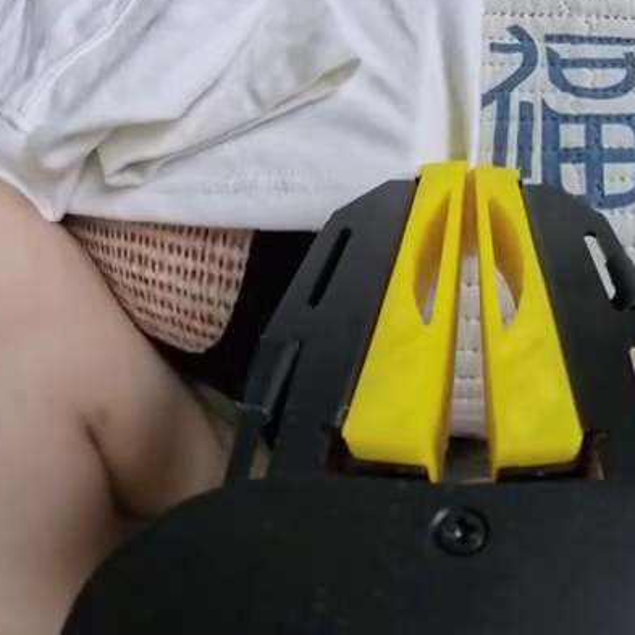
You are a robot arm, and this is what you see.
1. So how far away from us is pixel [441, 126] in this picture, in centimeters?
22.8 centimeters
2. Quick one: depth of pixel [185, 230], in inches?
11.4 inches
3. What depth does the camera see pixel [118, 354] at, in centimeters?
31.4 centimeters
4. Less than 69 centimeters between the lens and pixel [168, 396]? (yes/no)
Yes
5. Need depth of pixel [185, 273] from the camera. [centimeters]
29.8 centimeters
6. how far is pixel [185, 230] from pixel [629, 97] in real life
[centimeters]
28.8 centimeters
